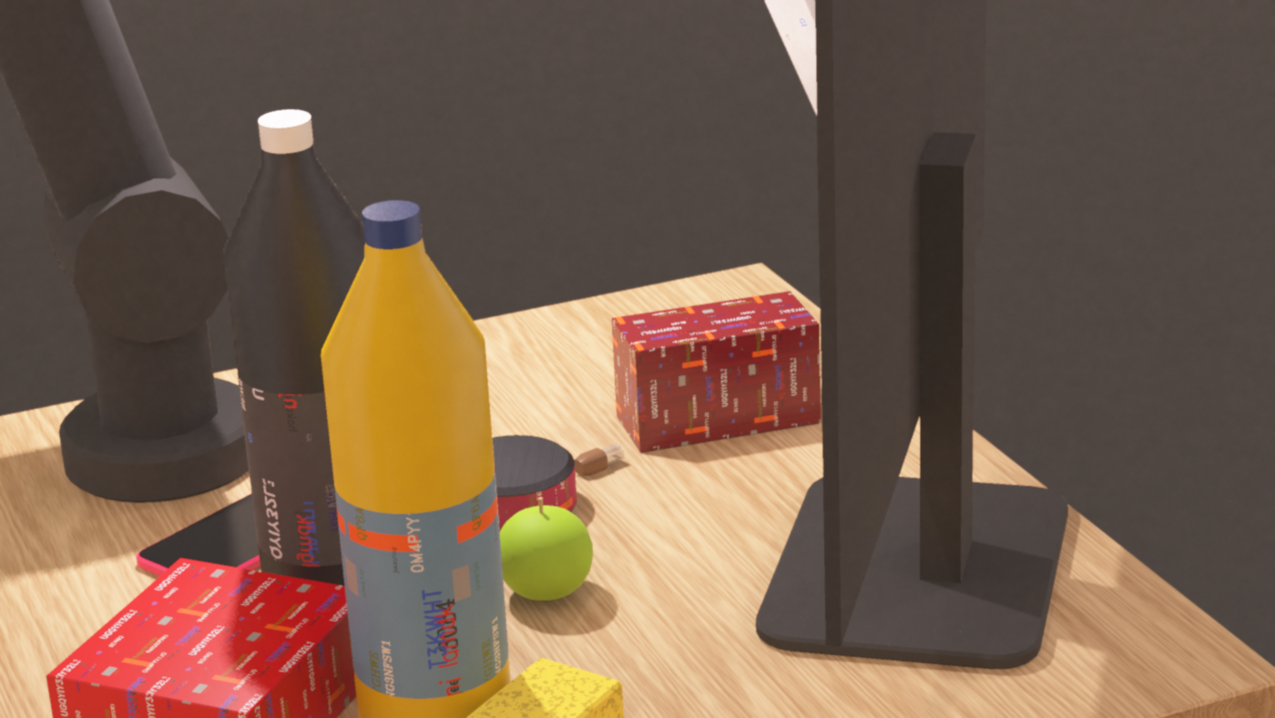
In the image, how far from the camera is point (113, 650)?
4.781 feet

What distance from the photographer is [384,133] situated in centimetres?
477.3

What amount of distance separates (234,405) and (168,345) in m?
0.086

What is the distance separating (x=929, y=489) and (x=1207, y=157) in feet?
10.000

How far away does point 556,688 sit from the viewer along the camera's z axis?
144.6cm

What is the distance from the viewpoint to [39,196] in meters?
4.548

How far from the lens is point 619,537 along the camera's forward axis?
5.490 ft

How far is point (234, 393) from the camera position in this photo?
1.820m

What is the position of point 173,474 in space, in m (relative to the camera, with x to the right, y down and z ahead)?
(-0.311, 0.077, 1.738)

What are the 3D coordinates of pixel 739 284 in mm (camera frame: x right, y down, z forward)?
(80, -59, 2049)

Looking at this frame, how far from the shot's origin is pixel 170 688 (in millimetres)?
1417

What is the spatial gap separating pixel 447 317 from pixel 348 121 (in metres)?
3.533

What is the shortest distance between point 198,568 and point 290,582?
0.203 feet

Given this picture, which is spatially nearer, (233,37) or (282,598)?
(282,598)

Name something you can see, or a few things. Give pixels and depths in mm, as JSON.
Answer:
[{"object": "monitor", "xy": [906, 365], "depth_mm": 1482}]

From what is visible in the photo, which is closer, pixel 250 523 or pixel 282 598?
pixel 282 598

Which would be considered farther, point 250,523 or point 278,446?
point 250,523

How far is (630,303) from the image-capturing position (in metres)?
2.023
